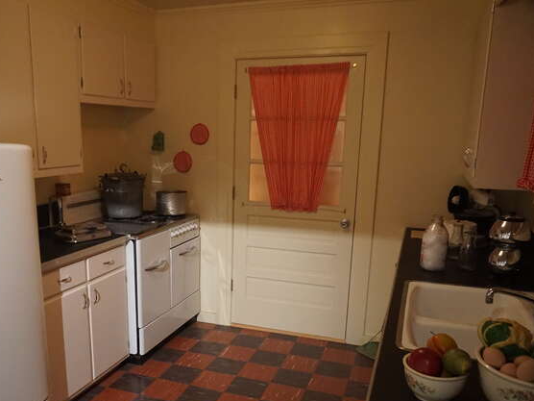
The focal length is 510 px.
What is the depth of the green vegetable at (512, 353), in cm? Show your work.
Endpoints: (505, 356), (527, 349)
Actual size ≈ 5.4 cm
Apparent size = √((527 - 505)² + (356 - 349)²) = 23 px
Depth = focal length · actual size / apparent size = 510 · 5.4 / 23 = 119.7 cm
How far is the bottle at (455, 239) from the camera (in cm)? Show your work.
Endpoints: (452, 219), (456, 259)
Actual size ≈ 20.7 cm
Apparent size = √((456 - 452)² + (259 - 219)²) = 40 px
Depth = focal length · actual size / apparent size = 510 · 20.7 / 40 = 263.9 cm
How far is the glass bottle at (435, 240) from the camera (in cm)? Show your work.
Endpoints: (437, 216), (431, 271)
Actual size ≈ 26.7 cm
Apparent size = √((437 - 431)² + (271 - 216)²) = 55 px
Depth = focal length · actual size / apparent size = 510 · 26.7 / 55 = 247.6 cm
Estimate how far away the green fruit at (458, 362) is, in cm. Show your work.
Endpoints: (442, 362), (471, 362)
Actual size ≈ 6.8 cm
Apparent size = 471 - 442 = 29 px
Depth = focal length · actual size / apparent size = 510 · 6.8 / 29 = 119.6 cm
